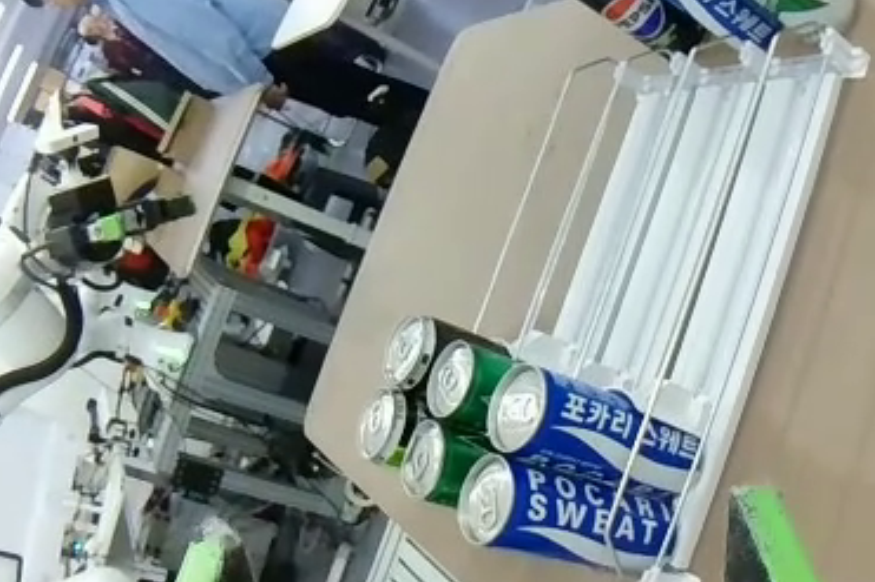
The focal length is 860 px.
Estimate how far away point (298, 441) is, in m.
2.93
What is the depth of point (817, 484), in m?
0.47
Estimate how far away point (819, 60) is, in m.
0.56
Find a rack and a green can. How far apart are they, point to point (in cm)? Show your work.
Rack: at (656, 291), depth ≈ 62.2 cm
Green can: at (468, 373), depth ≈ 52.9 cm
Difference in the image plane ≈ 13.8 cm
Depth difference = 62.2 - 52.9 = 9.3 cm
Distance = √(difference in the image plane² + depth difference²) = √(13.8² + 9.3²) = 16.6 cm
